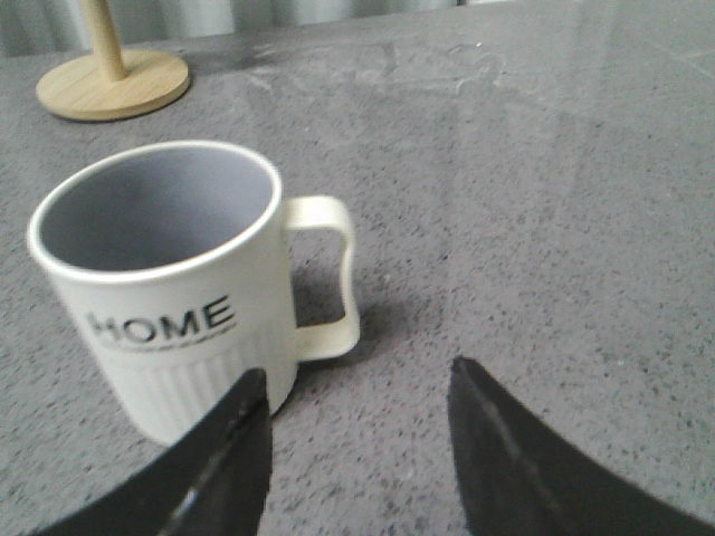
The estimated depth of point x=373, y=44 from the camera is 574 millimeters.
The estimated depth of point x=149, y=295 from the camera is 166 millimeters.
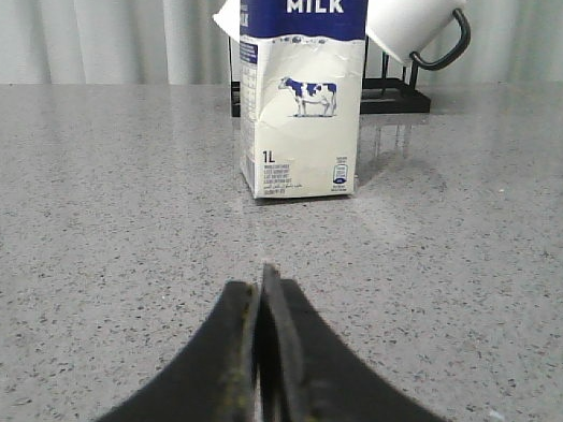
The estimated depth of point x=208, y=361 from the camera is 82 millimeters.
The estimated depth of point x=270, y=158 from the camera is 352 millimeters.
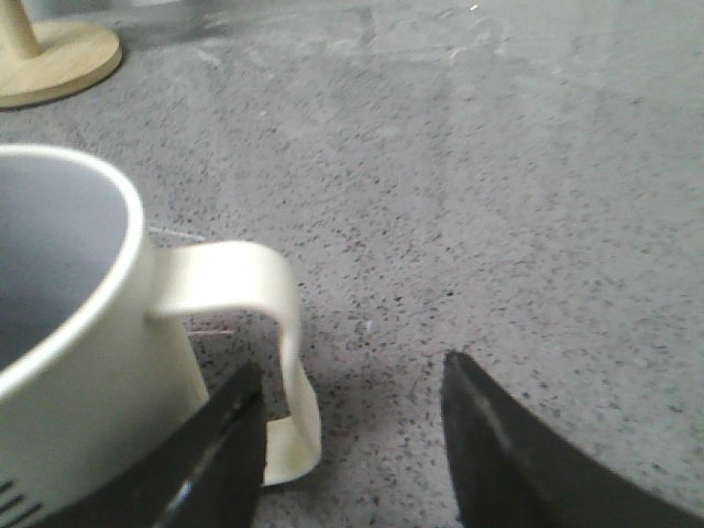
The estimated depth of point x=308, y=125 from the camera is 320 millimeters.
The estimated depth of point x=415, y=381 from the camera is 185 millimeters.
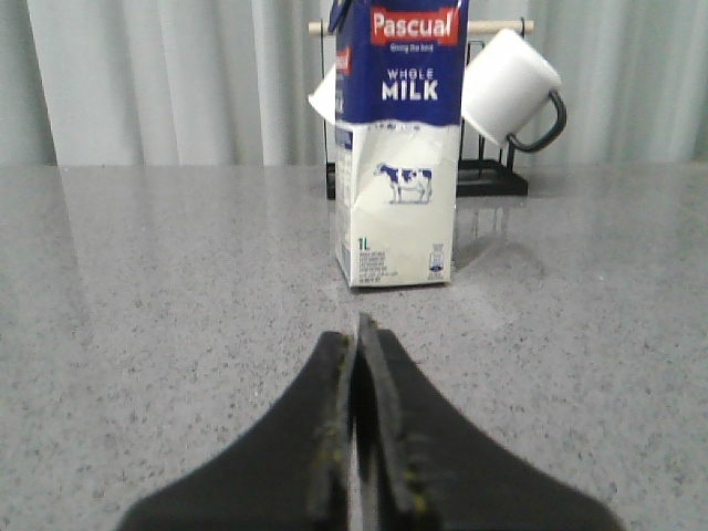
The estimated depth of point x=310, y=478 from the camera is 64 millimeters.
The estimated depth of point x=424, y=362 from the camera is 293 millimeters.
